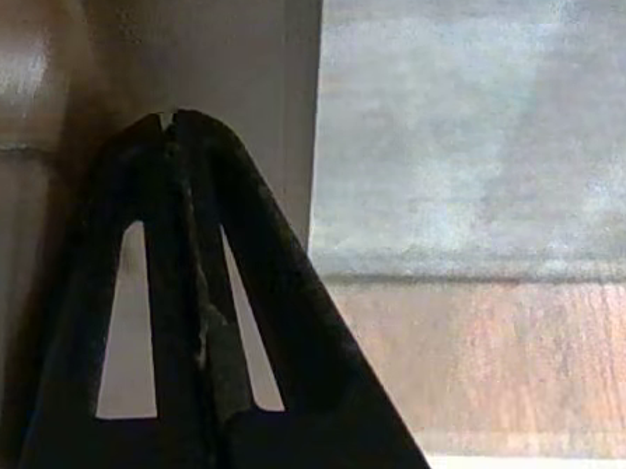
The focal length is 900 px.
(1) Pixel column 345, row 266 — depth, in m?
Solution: 1.244 m
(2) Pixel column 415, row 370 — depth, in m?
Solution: 1.198 m
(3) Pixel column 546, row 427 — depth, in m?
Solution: 1.182 m
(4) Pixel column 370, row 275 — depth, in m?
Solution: 1.244 m
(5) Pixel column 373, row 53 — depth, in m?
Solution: 1.370 m
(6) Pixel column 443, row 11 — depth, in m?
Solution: 1.401 m
